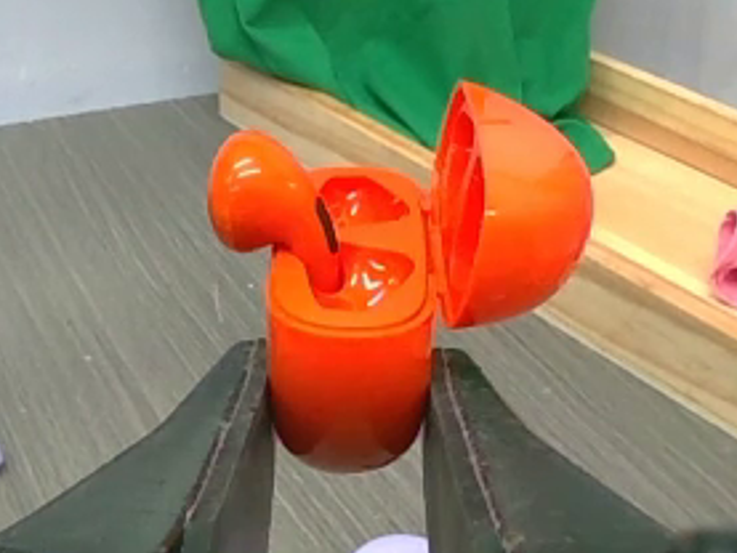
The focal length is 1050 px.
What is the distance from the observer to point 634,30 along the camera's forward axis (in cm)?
84.5

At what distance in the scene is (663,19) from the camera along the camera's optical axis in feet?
2.676

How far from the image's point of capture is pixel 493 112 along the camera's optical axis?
12.6cm

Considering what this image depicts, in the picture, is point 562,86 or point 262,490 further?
point 562,86

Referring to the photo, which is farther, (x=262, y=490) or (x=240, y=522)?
(x=262, y=490)

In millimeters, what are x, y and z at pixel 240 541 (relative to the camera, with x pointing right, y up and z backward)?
(-13, -27, -107)

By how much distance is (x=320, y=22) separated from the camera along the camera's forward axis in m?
0.688

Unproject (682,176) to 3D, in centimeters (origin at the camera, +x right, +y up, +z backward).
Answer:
(21.3, 6.8, -70.8)

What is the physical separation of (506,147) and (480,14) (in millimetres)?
597

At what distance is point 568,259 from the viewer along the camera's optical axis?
0.401 ft

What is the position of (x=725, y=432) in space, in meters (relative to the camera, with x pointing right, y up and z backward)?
(0.170, -0.074, -0.500)

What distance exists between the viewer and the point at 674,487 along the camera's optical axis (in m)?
0.467

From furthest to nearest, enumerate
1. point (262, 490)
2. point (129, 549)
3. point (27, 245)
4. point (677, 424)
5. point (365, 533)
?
1. point (27, 245)
2. point (677, 424)
3. point (365, 533)
4. point (262, 490)
5. point (129, 549)

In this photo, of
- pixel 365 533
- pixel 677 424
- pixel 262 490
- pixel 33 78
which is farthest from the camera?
pixel 33 78

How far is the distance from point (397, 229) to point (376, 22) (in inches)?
23.50

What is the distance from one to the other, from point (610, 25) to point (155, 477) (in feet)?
2.730

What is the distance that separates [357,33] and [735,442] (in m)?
0.371

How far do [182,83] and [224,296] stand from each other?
1.007 ft

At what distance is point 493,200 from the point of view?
0.378 feet

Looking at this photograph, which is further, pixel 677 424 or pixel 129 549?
pixel 677 424

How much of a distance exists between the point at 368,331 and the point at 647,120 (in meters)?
0.655

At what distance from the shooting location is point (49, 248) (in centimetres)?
58.7

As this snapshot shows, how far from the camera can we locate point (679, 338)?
1.648 feet
